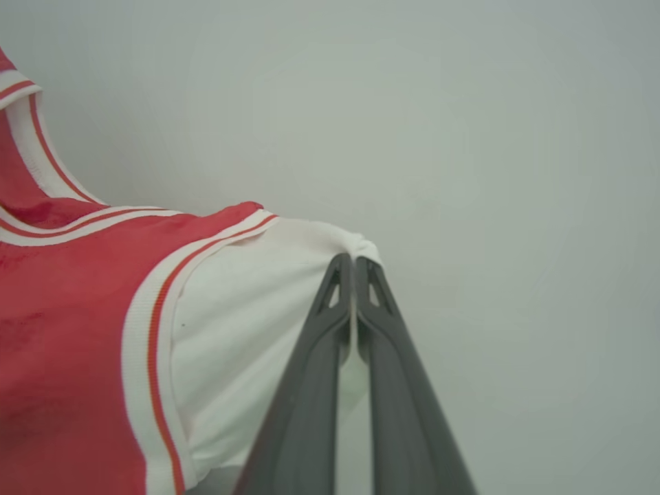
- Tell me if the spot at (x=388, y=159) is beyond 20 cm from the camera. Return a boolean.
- True
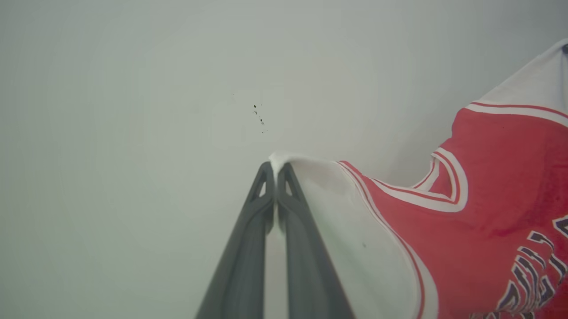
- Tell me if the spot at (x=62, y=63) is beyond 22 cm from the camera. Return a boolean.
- True
